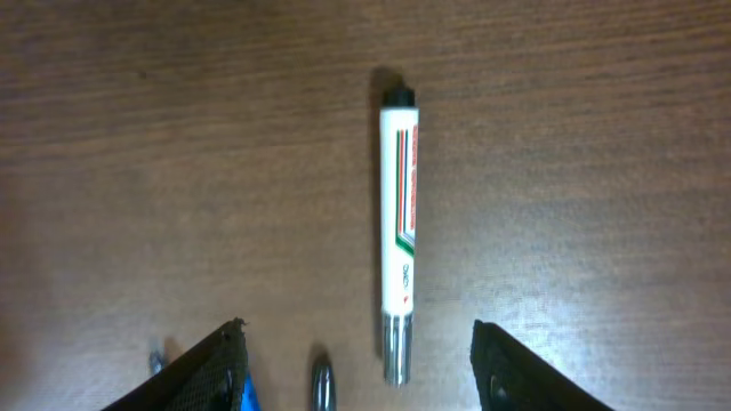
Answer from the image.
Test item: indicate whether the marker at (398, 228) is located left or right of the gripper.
right
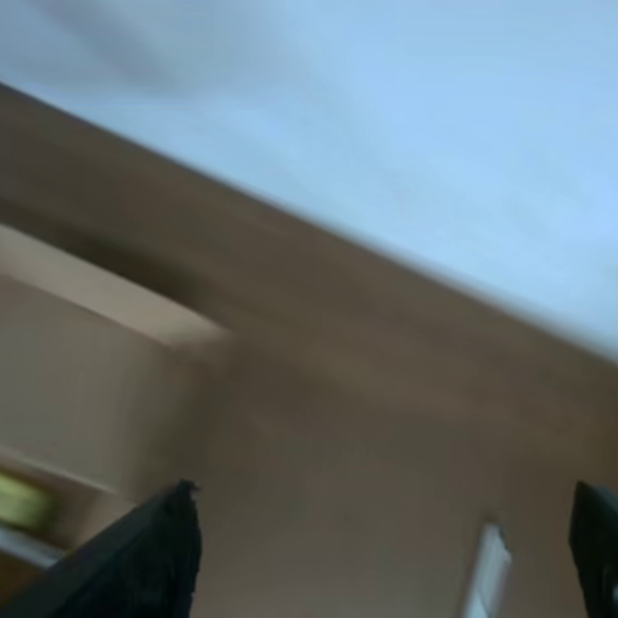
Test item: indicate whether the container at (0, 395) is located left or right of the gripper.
left
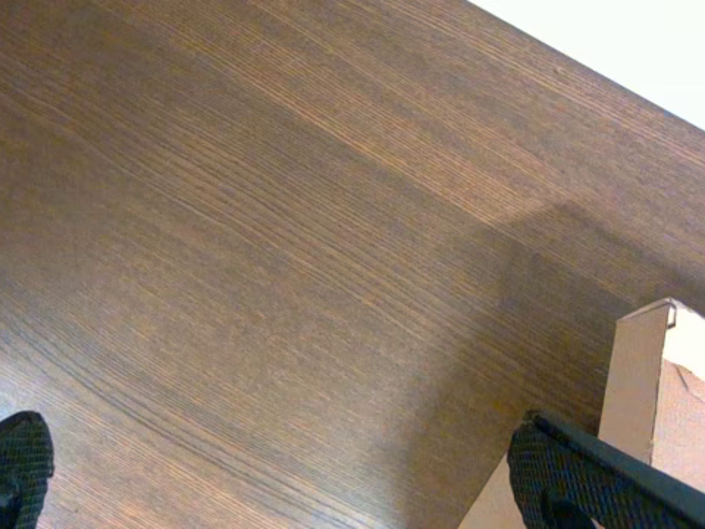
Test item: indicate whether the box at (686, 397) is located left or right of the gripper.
right
